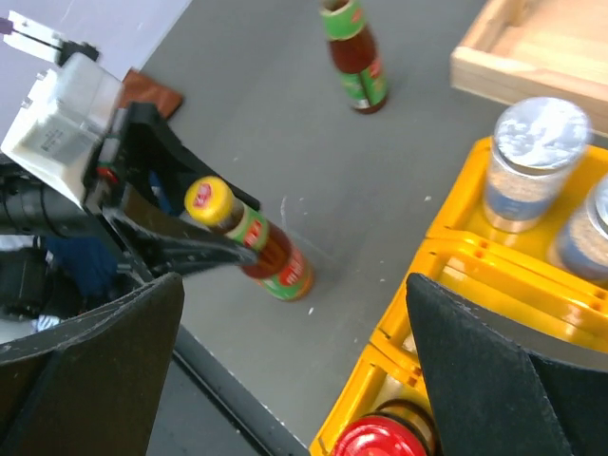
(1) How far is the yellow-capped bottle at (x=281, y=270) displaced sideways from the gripper fingers? In inches, please. Reply in plain English.
Solution: Should be 0.6in left.
(2) The red sauce bottle at (x=353, y=51) within 5.8in of the fingers' ends?
Solution: No.
(3) What is the depth gap between the gripper fingertips and the yellow-capped bottle at (x=281, y=270), along the approach direction only? In inches, please. Reply in plain English.
Solution: That'd be 4.1in.
